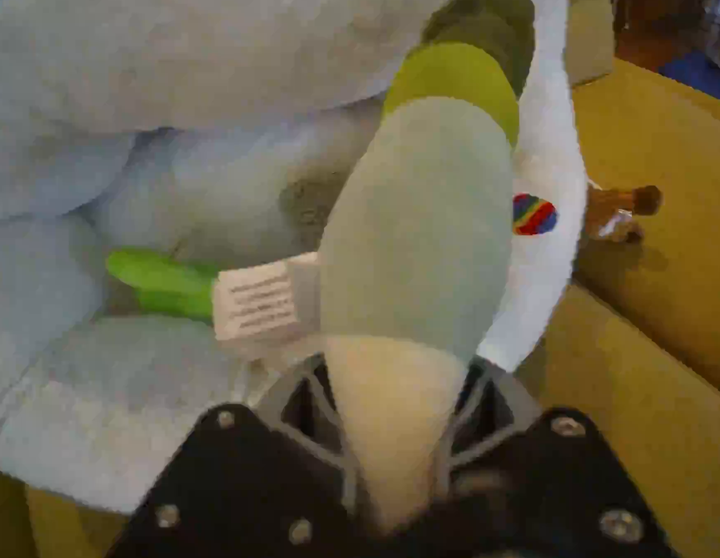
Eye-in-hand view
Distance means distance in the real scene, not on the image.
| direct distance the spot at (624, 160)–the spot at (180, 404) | 59.9 centimetres |
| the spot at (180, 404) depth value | 21.2 centimetres |
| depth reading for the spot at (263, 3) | 15.7 centimetres |
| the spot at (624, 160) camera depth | 50.7 centimetres |
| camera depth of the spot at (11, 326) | 20.0 centimetres |
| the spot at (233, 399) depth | 21.7 centimetres |
